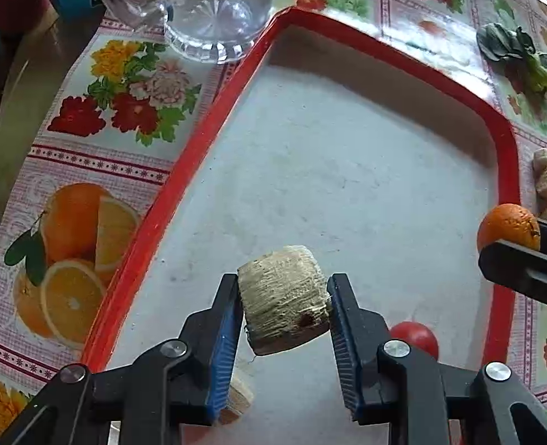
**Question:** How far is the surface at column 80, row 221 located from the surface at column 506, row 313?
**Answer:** 25.5 cm

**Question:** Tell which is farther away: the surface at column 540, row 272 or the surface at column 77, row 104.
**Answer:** the surface at column 77, row 104

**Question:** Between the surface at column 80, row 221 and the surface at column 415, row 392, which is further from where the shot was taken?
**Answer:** the surface at column 80, row 221

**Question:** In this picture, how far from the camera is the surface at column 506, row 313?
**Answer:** 17.0 cm

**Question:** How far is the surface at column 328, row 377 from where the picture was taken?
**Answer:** 16.5 cm

